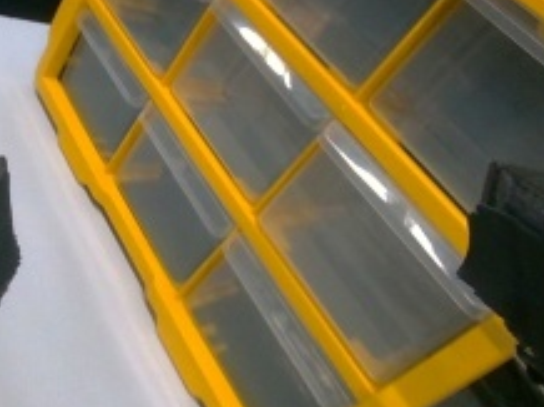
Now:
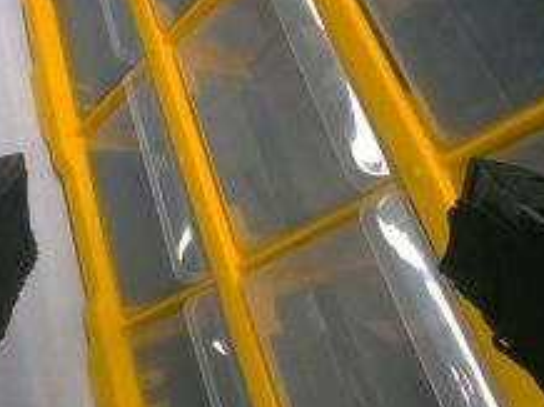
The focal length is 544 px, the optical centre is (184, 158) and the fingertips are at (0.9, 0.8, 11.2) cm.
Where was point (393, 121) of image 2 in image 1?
[323, 85]
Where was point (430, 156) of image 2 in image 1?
[347, 96]
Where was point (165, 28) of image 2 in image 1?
[160, 76]
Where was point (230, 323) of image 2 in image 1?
[258, 252]
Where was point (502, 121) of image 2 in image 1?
[379, 66]
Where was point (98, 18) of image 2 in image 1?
[106, 83]
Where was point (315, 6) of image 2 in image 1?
[261, 35]
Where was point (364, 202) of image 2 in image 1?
[320, 136]
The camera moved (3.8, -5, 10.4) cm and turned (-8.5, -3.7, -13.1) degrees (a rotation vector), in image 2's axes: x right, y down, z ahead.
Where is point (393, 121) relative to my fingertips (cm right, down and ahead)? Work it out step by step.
In image 1: (323, 85)
Lens distortion: small
With the camera's turn undone = (323, 85) rotated by (8.5, 3.7, 13.1) degrees = (388, 39)
Shift in y = 39 − 121 = -82 px
Pixels from centre = 39 − 158 = -119 px
Depth = (focal length × move down − pixels from centre × move ahead) ÷ shift = (544 × (-5) − (-119) × 10.4) ÷ (-82) = (-2720 − (-1237.6)) ÷ (-82) = -1482.4 ÷ (-82) = 18.1 cm
Right of the camera = (x − centre x) × depth ÷ focal length = (393 − 184) × 18.1 ÷ 544 = 7.0 cm
Down from the camera = (y − centre y) × depth ÷ focal length = (121 − 158) × 18.1 ÷ 544 = -1.2 cm
From the fingertips = (right, down, depth) − fingertips = (7.0, -1.2, 18.1) − (0.9, 0.8, 11.2) = (6.1, -2.0, 6.9) cm
Between the fingers? no
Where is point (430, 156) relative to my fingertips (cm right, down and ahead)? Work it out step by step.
In image 1: (347, 96)
Lens distortion: small
With the camera's turn undone = (347, 96) rotated by (8.5, 3.7, 13.1) degrees = (410, 56)
Shift in y = 56 − 156 = -100 px
Pixels from centre = 56 − 158 = -102 px
Depth = (focal length × move down − pixels from centre × move ahead) ÷ shift = (544 × (-5) − (-102) × 10.4) ÷ (-100) = (-2720 − (-1060.8)) ÷ (-100) = -1659.2 ÷ (-100) = 16.6 cm
Right of the camera = (x − centre x) × depth ÷ focal length = (430 − 184) × 16.6 ÷ 544 = 7.5 cm
Down from the camera = (y − centre y) × depth ÷ focal length = (156 − 158) × 16.6 ÷ 544 = -0.1 cm
From the fingertips = (right, down, depth) − fingertips = (7.5, -0.1, 16.6) − (0.9, 0.8, 11.2) = (6.6, -0.9, 5.4) cm
Between the fingers? no
